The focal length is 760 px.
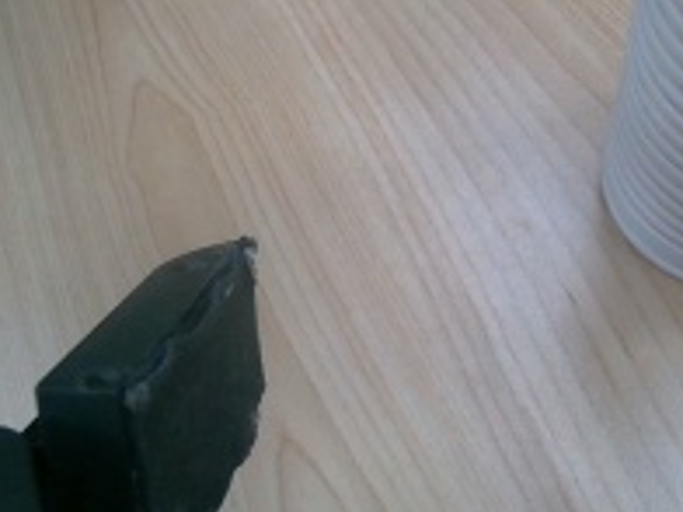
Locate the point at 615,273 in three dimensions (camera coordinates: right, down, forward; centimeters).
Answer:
(7.1, 0.5, 19.0)

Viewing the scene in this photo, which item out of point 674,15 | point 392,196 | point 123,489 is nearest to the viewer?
point 123,489

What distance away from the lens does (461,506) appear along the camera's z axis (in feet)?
0.562

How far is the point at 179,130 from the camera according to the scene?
0.237 m

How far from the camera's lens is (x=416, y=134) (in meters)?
0.222

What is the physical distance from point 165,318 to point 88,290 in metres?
0.147

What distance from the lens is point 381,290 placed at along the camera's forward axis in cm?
20.0

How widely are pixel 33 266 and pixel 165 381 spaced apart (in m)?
0.167

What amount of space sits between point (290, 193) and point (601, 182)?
3.44 inches

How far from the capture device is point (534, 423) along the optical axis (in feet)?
0.579

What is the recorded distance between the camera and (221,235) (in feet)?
0.714

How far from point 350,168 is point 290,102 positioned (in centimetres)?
3.2

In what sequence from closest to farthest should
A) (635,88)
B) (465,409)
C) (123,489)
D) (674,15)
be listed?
1. (123,489)
2. (674,15)
3. (635,88)
4. (465,409)

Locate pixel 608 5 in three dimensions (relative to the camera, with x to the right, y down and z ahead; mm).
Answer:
(85, -81, 232)

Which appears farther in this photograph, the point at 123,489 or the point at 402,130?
the point at 402,130

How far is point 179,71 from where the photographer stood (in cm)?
24.9

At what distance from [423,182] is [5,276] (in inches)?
4.65

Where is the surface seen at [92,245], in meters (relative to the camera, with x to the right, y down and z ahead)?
(-0.068, -0.003, 0.224)

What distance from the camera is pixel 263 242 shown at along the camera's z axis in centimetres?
21.4

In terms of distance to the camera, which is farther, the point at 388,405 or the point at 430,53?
the point at 430,53

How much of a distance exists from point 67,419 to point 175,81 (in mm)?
194

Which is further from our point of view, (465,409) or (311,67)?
(311,67)

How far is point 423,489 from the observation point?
175 mm
